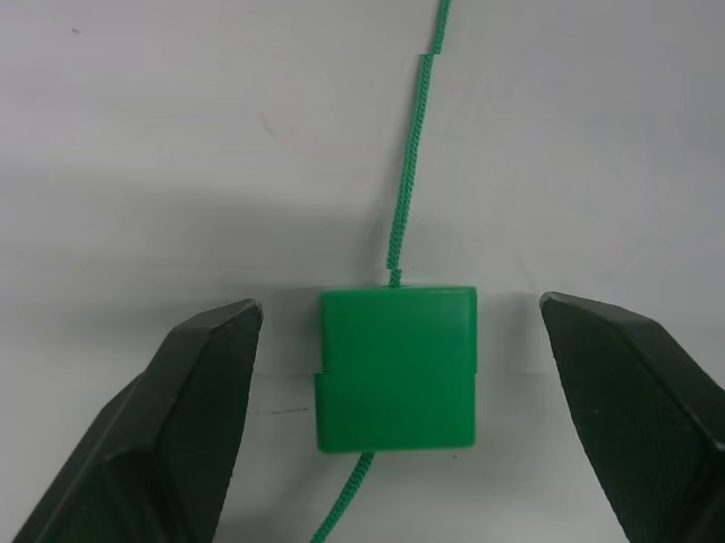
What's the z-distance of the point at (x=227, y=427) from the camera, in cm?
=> roughly 7.6 centimeters
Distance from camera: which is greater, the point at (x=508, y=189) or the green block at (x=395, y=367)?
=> the point at (x=508, y=189)
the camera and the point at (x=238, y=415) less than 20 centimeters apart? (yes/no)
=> yes
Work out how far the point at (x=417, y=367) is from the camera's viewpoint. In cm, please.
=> roughly 8.9 centimeters
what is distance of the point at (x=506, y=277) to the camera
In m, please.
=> roughly 0.118 meters
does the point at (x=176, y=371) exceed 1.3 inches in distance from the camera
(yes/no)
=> yes
